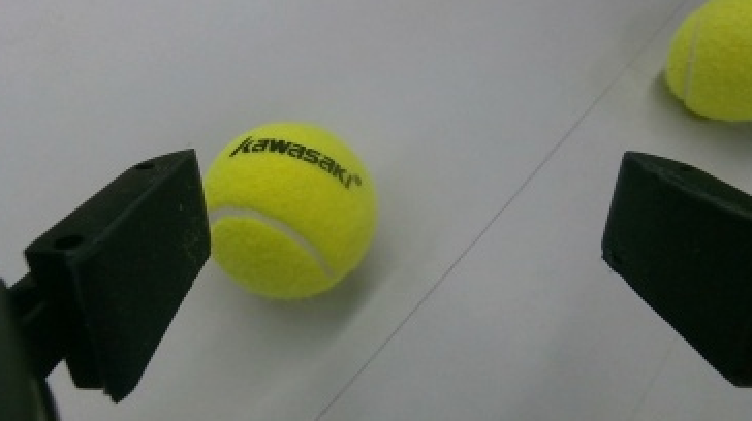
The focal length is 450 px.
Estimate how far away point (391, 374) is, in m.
0.18
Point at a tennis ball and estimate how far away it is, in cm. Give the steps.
Pixel: (292, 201)
Edges: (290, 124), (290, 298)
Span in the image = 298 − 124 = 174 px
Real span ≈ 6.0 cm
Depth = focal length × real span / span in the image = 450 × 6.0 / 174 = 15.5 cm
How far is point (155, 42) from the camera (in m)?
0.25
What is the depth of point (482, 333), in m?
0.19
